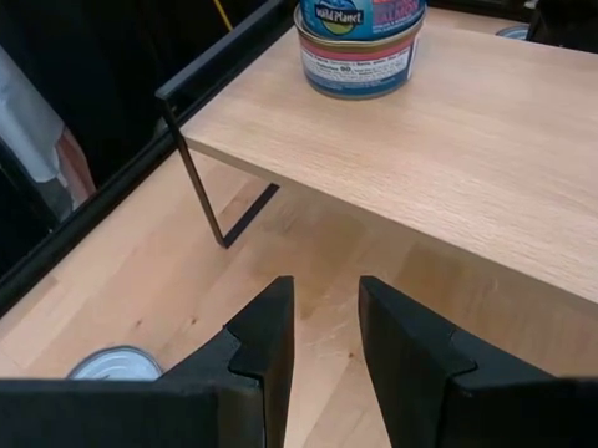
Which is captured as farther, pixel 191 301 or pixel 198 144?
pixel 191 301

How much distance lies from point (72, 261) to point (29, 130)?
3.333 feet

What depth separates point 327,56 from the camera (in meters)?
0.27

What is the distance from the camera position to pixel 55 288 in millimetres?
395

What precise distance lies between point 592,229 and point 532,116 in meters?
0.09

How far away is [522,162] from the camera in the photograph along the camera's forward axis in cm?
23.9

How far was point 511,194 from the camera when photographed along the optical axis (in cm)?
22.7

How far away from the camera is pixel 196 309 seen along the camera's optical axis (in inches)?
14.47

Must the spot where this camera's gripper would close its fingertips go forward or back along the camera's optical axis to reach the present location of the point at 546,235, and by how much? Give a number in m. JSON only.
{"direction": "forward", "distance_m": 0.099}

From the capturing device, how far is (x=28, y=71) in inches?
43.16

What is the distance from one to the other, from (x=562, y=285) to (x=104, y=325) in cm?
35.7

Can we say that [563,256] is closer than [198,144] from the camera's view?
Yes

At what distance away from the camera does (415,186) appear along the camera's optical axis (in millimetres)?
237

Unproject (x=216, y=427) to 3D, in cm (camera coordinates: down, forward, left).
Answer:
(2.0, 4.0, 0.8)

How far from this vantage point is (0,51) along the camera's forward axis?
1021 millimetres

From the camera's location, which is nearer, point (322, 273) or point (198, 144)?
point (198, 144)

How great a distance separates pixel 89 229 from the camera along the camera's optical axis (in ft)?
1.42

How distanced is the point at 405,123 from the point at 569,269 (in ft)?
0.42

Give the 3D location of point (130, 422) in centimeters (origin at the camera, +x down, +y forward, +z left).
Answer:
(1.8, 3.6, 1.5)

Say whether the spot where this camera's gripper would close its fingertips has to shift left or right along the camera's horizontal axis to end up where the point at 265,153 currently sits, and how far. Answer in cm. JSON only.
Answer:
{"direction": "left", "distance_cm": 2.8}

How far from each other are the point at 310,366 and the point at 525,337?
0.17m

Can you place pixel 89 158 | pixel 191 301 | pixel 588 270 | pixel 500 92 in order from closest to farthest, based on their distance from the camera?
pixel 588 270 → pixel 500 92 → pixel 191 301 → pixel 89 158

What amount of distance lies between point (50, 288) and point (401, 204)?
35.9 cm

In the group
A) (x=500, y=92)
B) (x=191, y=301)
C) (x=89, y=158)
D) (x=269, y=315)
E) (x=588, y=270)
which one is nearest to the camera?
(x=269, y=315)

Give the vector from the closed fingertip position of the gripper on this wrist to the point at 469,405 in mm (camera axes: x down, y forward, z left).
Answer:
(3, -58, -16)

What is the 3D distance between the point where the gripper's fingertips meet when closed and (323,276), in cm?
26.9

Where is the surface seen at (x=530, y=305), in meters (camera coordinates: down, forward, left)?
(0.068, 0.341, -0.192)
